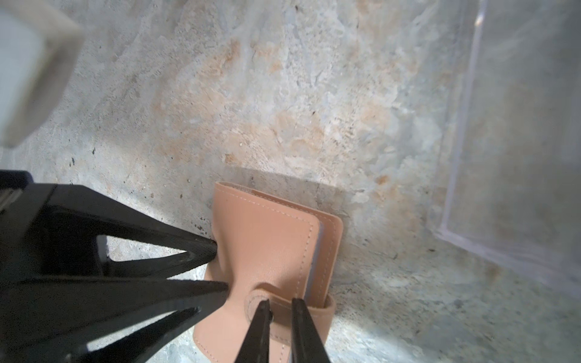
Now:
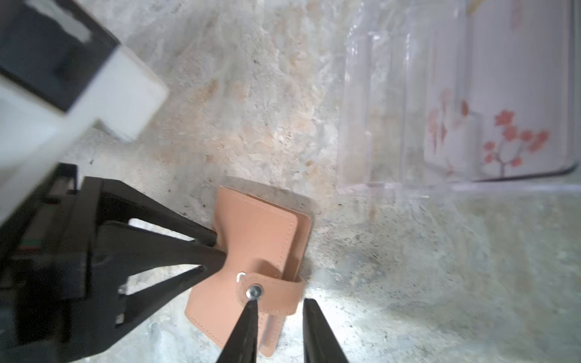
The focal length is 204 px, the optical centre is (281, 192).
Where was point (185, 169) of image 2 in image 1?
[199, 170]
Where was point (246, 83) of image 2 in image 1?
[281, 46]
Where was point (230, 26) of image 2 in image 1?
out of view
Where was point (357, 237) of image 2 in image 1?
[457, 303]
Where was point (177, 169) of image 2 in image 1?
[189, 169]
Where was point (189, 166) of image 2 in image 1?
[203, 166]
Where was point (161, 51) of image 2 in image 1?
[160, 0]
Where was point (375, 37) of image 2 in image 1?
out of view
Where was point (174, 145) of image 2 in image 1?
[184, 137]
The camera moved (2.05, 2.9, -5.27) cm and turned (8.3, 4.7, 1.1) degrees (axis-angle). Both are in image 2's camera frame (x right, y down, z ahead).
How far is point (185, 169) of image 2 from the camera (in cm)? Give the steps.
In image 1: (199, 170)
Lens distortion: small
Corrected for the turn = (199, 170) rotated by (-8.3, -4.7, -1.1) degrees = (179, 201)
Parallax in y = 201 − 169 = 32 px
Pixels from centre = 201 − 192 = 9 px
Depth = (focal length × move down − pixels from centre × move ahead) / parallax = (204 × 2.9 − 9 × (-5.27)) / 32 = (591.6 − (-47.43)) / 32 = 639.03 / 32 = 20.0 cm
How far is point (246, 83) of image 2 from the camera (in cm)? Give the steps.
In image 1: (281, 46)
Lens distortion: small, but non-square pixels can throw off triangulation
Depth ≈ 18.3 cm
